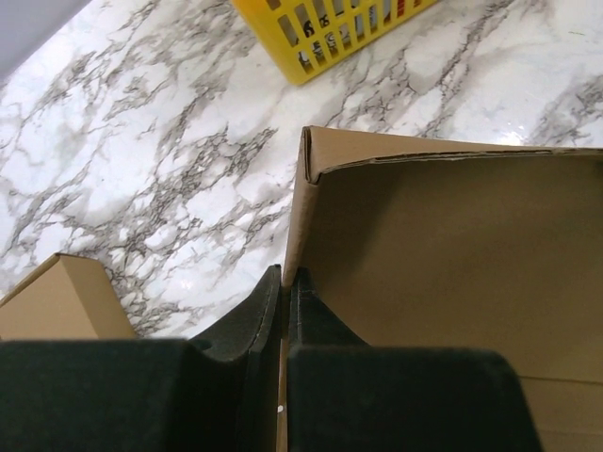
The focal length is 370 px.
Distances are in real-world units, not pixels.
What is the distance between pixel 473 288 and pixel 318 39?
0.251m

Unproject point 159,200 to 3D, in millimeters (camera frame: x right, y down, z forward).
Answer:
(-156, -33, 399)

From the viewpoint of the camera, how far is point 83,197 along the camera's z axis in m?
0.425

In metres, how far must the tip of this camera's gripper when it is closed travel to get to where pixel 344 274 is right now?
0.031

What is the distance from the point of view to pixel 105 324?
1.135 feet

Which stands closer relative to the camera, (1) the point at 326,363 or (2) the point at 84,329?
(1) the point at 326,363

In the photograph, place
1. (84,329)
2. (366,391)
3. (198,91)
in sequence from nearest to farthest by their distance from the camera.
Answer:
(366,391), (84,329), (198,91)

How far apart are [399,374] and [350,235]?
0.131m

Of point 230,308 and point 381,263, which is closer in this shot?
point 381,263

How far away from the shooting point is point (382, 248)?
0.542 feet

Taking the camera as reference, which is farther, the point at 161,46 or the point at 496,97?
the point at 161,46

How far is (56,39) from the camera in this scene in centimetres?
48.3

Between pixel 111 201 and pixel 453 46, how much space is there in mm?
395

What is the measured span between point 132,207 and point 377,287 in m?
0.329

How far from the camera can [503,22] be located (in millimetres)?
346

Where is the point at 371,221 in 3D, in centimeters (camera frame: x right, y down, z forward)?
(2.9, -0.4, 16.0)

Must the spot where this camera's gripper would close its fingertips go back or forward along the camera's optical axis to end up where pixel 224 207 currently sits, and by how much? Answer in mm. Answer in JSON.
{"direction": "forward", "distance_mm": 230}

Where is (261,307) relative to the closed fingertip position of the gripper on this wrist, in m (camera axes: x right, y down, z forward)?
(-0.005, 0.002, -0.049)

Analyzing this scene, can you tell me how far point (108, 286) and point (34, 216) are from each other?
149 mm

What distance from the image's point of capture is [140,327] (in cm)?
37.7

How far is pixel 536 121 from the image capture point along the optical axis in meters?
0.323

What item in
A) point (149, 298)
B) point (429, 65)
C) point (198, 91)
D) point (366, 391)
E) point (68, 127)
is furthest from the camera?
point (68, 127)

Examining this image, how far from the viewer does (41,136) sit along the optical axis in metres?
0.458

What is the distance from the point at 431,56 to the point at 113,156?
362 millimetres

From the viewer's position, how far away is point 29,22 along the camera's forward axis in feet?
1.537

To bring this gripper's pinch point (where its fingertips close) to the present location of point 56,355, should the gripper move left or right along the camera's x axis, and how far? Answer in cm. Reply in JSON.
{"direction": "left", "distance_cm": 1.6}

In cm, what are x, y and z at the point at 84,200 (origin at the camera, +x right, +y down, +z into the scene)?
(-25.4, -3.5, 42.4)
